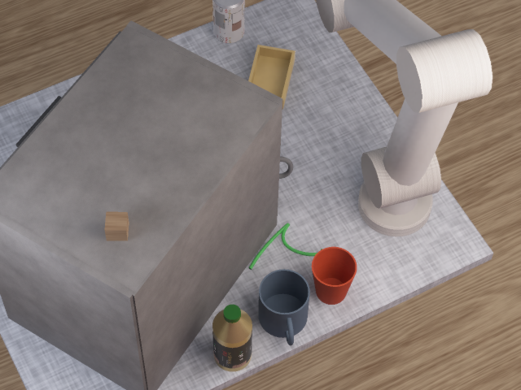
Of the pair the tray at (273, 70) and the bottle at (232, 339), the one farther out is the tray.
The distance between the camera and the block at (116, 226) comes out to two hundred five centimetres.
In the real scene, the tray at (273, 70) and the spot at pixel (308, 249) are separated by forty-three centimetres, point to point.
Out of the mug at (283, 304) and the spot at pixel (431, 318), the one further from the camera is the spot at pixel (431, 318).
